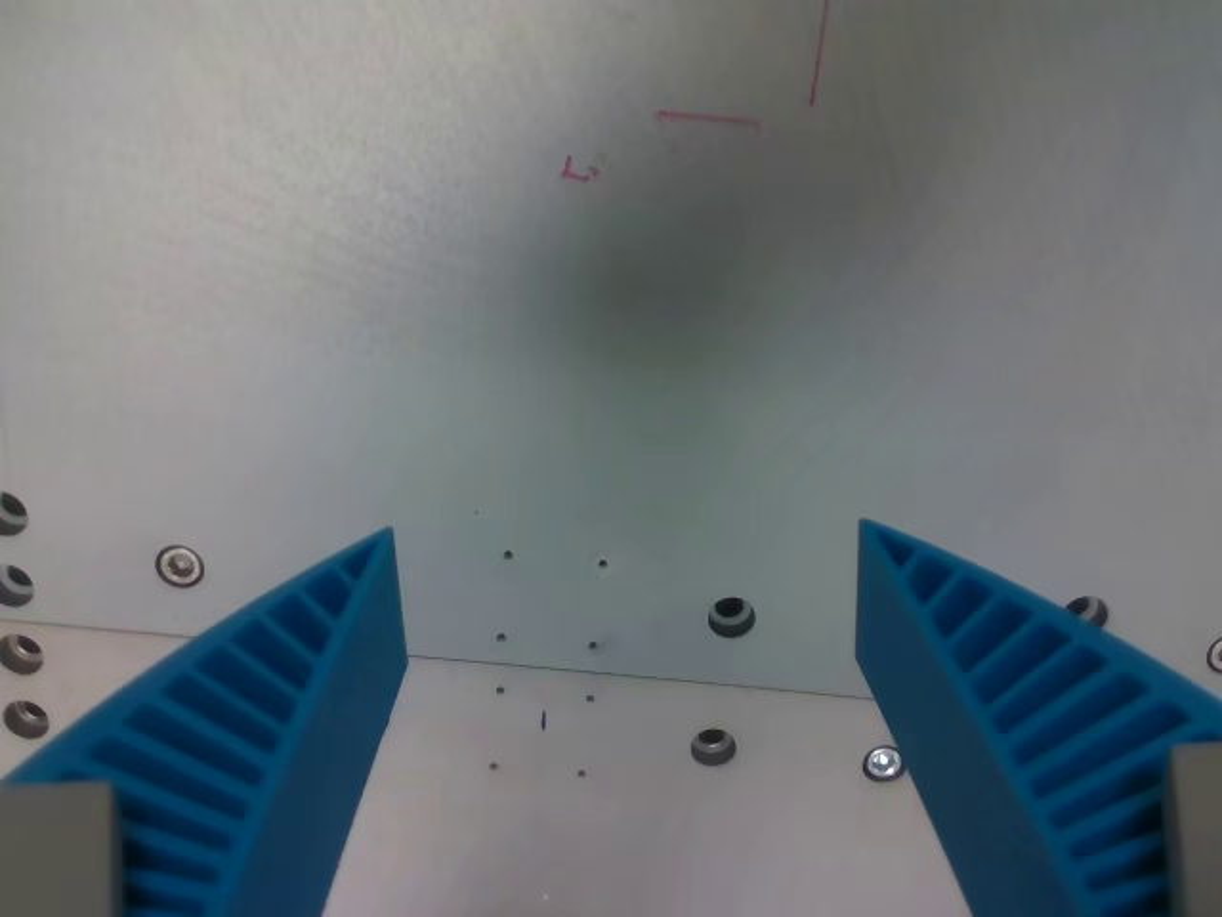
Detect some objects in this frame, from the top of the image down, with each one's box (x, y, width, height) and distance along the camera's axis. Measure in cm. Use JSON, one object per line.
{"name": "black rubber grommet", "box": [0, 491, 29, 46], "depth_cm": 43.7}
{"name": "silver metal screw", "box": [157, 544, 47, 44], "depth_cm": 44.5}
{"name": "black rubber grommet", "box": [0, 565, 34, 43], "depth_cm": 44.9}
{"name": "black rubber grommet", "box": [708, 596, 48, 42], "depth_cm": 45.8}
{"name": "black rubber grommet", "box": [1065, 596, 44, 33], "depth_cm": 45.4}
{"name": "black rubber grommet", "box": [0, 634, 44, 40], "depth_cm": 46.1}
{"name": "black rubber grommet", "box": [691, 728, 46, 38], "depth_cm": 48.4}
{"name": "silver metal screw", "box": [863, 745, 42, 36], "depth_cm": 48.7}

